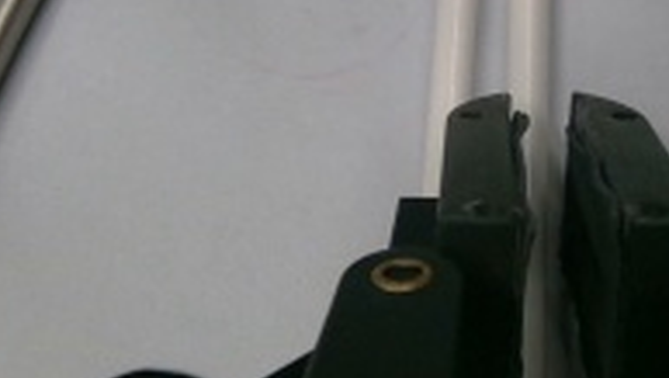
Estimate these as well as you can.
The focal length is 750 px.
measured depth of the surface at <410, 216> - 8.9 centimeters
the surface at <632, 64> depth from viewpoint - 11.4 centimeters
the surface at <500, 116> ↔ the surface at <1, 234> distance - 8.6 centimeters
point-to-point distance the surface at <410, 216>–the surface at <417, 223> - 0.2 centimeters
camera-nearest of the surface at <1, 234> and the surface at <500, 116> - the surface at <500, 116>
